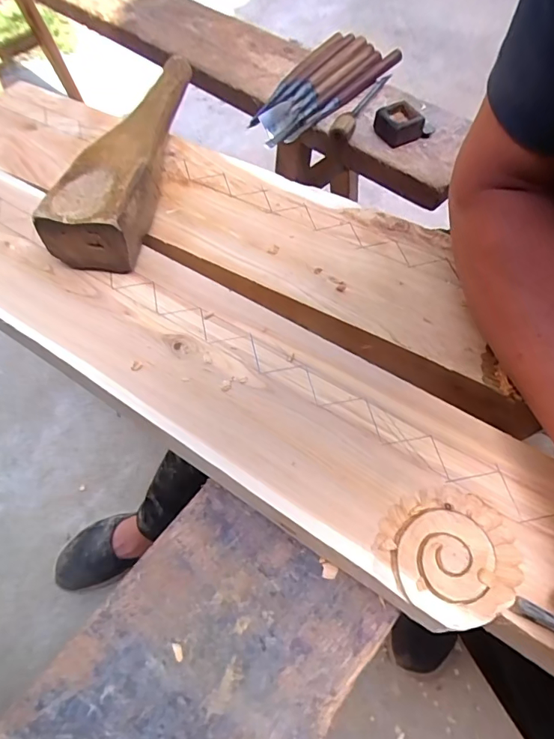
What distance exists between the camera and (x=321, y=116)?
594 mm

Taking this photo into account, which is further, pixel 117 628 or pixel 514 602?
pixel 117 628

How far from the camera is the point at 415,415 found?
27.8cm

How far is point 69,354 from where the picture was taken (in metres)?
0.303

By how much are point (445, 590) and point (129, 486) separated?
73.0cm

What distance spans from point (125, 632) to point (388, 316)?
0.890 feet

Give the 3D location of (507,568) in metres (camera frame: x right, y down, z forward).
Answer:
(0.125, 0.108, 0.238)

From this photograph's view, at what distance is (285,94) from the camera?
611 mm

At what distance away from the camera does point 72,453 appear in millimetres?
892

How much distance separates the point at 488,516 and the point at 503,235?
0.167 metres

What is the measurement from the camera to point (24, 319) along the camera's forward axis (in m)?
0.319

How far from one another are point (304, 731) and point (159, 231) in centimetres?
35.8

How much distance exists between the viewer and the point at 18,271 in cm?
34.2

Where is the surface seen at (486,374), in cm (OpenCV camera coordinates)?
(14.4, 0.3, 30.1)

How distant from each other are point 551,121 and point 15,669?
965mm

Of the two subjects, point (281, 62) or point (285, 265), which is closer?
point (285, 265)

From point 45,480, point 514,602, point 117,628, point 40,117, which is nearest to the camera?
point 514,602

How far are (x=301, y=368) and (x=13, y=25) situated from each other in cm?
213.5

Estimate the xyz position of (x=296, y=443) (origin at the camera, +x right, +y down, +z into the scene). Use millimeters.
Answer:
(12, 45, 271)

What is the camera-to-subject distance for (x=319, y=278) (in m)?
0.341

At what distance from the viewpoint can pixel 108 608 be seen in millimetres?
274

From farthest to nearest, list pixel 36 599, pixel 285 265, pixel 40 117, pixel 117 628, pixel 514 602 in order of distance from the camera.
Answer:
pixel 36 599 > pixel 40 117 > pixel 285 265 > pixel 117 628 > pixel 514 602

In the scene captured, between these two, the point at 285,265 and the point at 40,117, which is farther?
the point at 40,117
